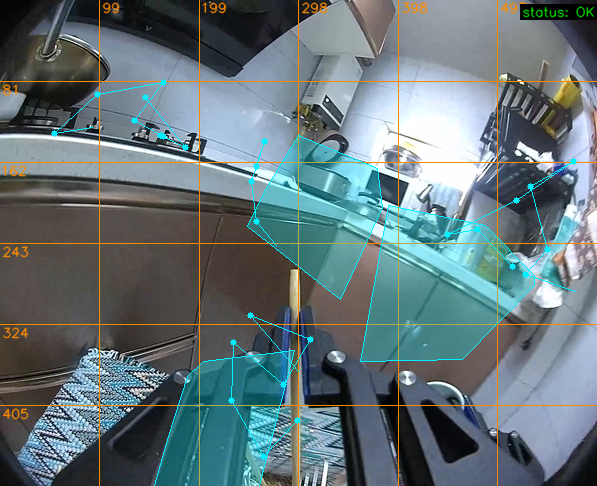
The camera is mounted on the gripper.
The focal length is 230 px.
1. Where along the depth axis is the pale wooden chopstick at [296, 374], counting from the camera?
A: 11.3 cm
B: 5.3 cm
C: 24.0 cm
A: 11.3 cm
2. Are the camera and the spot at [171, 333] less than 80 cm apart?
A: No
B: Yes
B: Yes
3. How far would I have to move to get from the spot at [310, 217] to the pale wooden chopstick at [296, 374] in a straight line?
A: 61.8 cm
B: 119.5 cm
A: 61.8 cm
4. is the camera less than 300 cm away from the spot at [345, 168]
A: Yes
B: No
A: Yes
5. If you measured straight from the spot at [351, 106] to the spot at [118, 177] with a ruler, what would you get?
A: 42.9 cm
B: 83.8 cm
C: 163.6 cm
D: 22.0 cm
C: 163.6 cm
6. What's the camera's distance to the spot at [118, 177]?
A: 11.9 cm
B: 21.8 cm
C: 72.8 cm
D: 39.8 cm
B: 21.8 cm
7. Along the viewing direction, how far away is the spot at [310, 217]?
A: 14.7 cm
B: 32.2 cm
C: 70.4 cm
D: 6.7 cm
C: 70.4 cm
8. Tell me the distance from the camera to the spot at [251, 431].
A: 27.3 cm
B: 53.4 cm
A: 27.3 cm
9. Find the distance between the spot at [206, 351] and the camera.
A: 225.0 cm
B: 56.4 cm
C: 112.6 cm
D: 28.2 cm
B: 56.4 cm
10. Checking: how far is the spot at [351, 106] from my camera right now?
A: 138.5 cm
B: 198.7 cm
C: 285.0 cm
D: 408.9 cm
A: 138.5 cm
